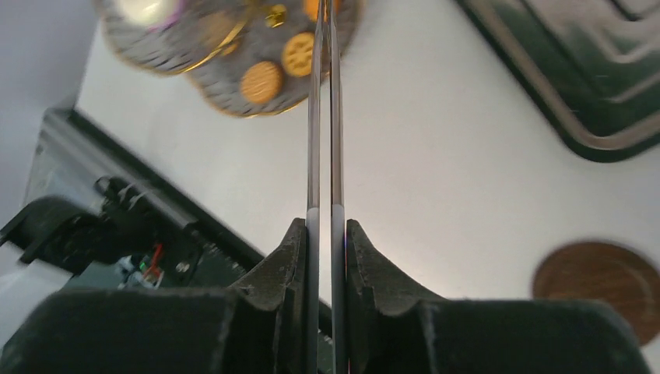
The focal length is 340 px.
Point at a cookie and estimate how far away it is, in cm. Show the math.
Position in the image: (262, 81)
Edge pixels: (261, 61), (261, 103)
Size in pixels = 103 - 61 = 42 px
True size: about 4.8 cm
Distance from the camera = focal length * true size / size in pixels = 340 * 4.8 / 42 = 38.9 cm
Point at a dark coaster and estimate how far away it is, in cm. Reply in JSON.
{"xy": [590, 270], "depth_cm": 26.7}
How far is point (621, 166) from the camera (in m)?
0.258
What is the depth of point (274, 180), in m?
0.391
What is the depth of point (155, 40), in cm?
28.7
